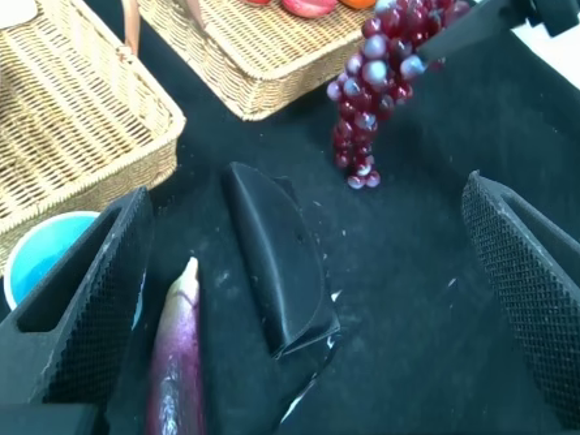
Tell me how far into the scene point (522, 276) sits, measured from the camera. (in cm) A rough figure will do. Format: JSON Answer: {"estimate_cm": 10}
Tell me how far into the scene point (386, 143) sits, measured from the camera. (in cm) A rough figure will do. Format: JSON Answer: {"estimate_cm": 51}
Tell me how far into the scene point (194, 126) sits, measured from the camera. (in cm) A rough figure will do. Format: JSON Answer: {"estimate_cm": 44}
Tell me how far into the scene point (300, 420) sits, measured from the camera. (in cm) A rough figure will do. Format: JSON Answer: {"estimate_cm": 34}
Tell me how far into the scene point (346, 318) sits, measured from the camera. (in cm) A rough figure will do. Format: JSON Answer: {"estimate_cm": 39}
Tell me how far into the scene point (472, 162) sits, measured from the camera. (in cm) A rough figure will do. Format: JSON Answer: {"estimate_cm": 54}
